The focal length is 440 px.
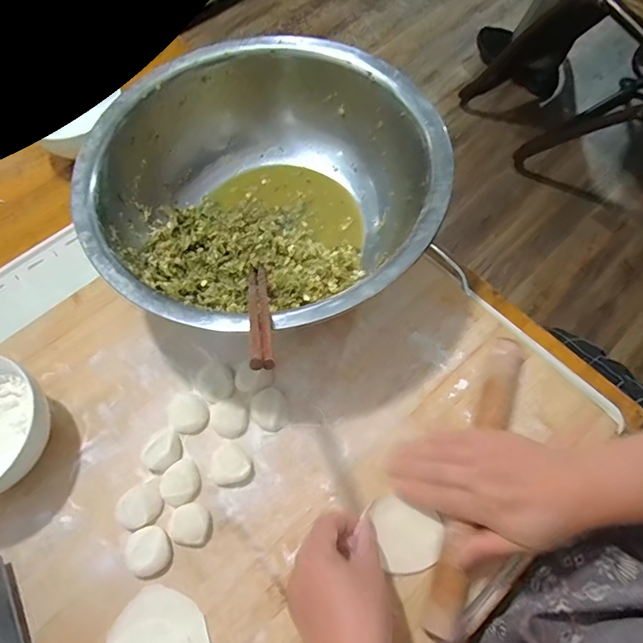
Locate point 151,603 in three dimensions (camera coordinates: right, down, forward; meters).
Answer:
(-0.141, 0.233, 0.360)

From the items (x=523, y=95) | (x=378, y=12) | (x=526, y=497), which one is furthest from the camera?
(x=378, y=12)

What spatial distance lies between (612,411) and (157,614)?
0.45 m

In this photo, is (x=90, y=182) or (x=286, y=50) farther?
(x=286, y=50)

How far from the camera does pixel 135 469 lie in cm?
40.9

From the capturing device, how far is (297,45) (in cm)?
47.1

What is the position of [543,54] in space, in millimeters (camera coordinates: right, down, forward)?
(677, -814, 1333)

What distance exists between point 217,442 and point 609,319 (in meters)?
1.05

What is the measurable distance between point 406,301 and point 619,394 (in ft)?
0.76

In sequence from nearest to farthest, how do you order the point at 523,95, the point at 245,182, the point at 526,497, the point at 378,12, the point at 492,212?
1. the point at 526,497
2. the point at 245,182
3. the point at 492,212
4. the point at 523,95
5. the point at 378,12

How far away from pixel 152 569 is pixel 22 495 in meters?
0.14

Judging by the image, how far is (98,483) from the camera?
402 mm

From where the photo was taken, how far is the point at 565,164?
1.25 meters

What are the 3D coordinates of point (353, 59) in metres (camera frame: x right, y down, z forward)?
(0.034, -0.276, 0.460)

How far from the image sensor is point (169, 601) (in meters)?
0.36

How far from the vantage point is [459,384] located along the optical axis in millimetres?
431

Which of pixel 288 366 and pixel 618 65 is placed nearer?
pixel 288 366

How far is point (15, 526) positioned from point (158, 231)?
1.005 feet

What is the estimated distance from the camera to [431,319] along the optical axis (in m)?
0.47

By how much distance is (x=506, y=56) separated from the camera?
1.35m

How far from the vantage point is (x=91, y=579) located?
0.37 metres

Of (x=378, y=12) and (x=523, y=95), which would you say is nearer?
(x=523, y=95)

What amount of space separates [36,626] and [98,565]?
0.195ft
